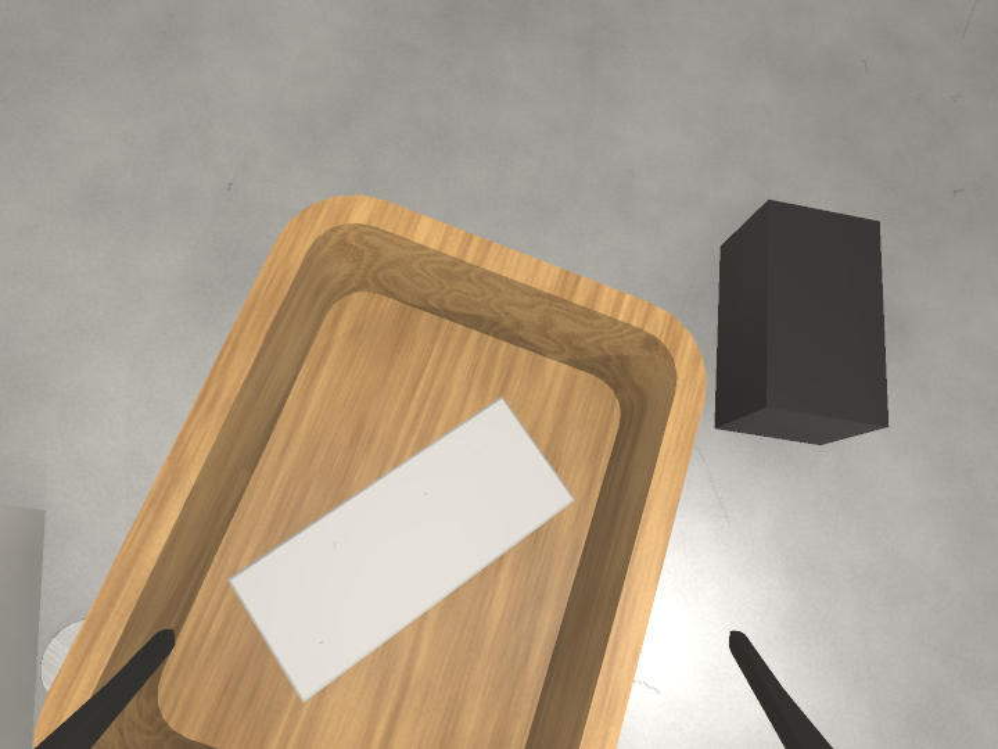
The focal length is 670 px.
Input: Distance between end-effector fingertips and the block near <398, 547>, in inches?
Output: Roughly 1.6 inches.
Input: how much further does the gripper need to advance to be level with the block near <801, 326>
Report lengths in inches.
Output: Looks like 3.2 inches.
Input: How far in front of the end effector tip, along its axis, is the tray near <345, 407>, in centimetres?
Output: That'd be 8.0 centimetres.
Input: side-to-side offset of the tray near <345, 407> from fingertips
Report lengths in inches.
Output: About 1.5 inches to the left, I think.
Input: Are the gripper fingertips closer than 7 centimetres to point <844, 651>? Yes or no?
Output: No
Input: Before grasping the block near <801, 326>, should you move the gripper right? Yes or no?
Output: Yes
